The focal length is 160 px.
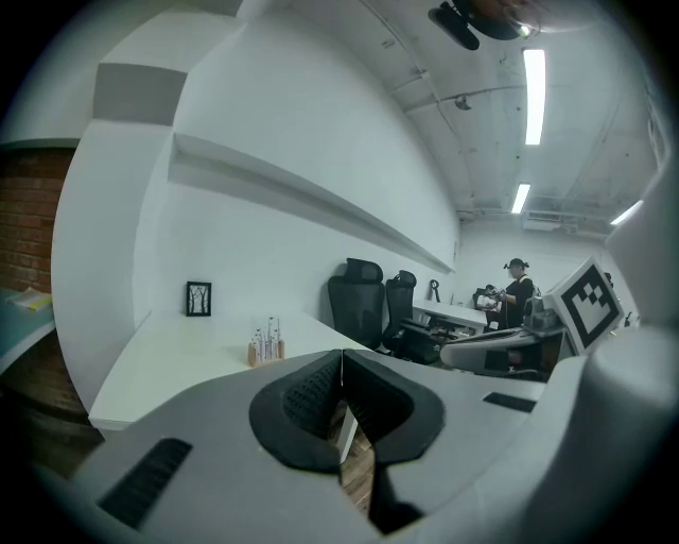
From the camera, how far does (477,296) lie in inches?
133.39

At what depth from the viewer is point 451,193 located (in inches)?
120.02

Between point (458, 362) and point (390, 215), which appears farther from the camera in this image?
point (390, 215)

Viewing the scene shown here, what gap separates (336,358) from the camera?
0.322 ft

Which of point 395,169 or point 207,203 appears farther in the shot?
point 395,169

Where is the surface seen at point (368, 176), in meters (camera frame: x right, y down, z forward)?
(0.201, -0.683, 1.069)

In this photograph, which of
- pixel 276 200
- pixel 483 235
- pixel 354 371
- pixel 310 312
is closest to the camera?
pixel 354 371

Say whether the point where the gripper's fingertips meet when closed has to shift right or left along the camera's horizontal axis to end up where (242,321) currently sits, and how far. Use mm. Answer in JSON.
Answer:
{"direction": "left", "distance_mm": 467}

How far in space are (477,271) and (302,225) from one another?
4678 millimetres

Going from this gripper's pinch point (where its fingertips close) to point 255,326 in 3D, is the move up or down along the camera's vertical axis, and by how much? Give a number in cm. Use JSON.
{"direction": "down", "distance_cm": 19.9}

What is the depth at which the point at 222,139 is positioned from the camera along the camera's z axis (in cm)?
44.7

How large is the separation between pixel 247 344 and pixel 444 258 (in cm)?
322.1

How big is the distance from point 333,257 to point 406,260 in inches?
48.57

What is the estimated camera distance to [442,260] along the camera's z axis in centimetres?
267.3

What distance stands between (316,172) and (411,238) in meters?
1.241

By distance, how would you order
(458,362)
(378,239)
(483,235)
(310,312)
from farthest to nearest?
(483,235), (378,239), (310,312), (458,362)

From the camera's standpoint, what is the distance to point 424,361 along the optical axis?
1104 mm

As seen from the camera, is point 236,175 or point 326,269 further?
point 326,269

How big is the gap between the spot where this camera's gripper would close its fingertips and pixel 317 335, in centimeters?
63.3

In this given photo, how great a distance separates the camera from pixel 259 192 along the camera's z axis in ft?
2.427

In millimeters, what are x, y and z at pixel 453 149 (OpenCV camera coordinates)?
(1801, -1936, 1881)

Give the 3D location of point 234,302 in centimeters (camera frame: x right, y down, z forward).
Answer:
(-53.6, 16.5, 71.1)

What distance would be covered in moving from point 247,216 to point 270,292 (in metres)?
0.423

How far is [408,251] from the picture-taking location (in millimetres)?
2000

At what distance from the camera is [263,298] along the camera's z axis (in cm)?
81.5

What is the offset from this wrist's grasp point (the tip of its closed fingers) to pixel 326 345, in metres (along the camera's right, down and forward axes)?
(-0.068, 0.248, 0.485)

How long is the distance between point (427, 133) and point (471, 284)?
12.353ft
